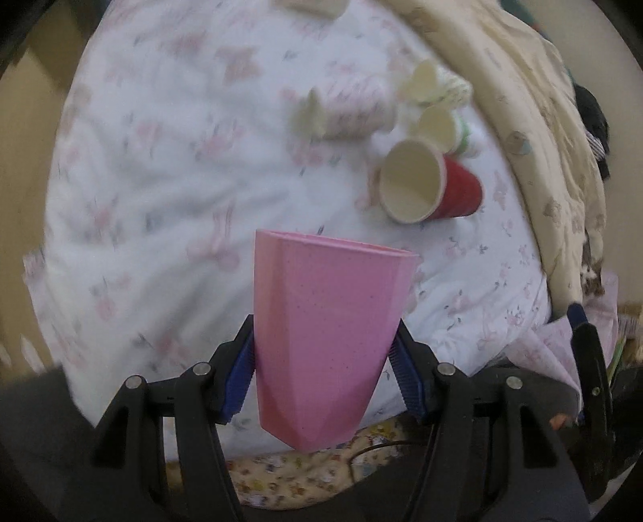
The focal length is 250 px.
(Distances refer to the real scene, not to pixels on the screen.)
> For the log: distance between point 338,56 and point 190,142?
about 21.9 cm
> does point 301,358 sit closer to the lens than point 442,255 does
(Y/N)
Y
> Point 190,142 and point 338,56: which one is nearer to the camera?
point 190,142
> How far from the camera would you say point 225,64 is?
about 18.9 cm
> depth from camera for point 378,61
about 26.6 cm
